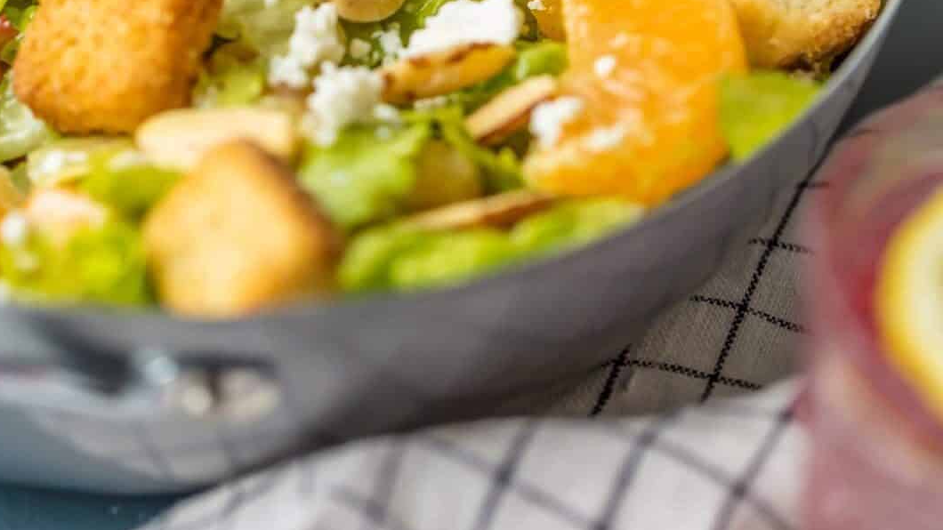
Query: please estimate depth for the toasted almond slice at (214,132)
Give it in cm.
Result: Approx. 31.1 centimeters.
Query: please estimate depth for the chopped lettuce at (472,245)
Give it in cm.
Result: Approx. 29.9 centimeters.
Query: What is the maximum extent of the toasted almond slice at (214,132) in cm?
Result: Approx. 1.7 centimeters.
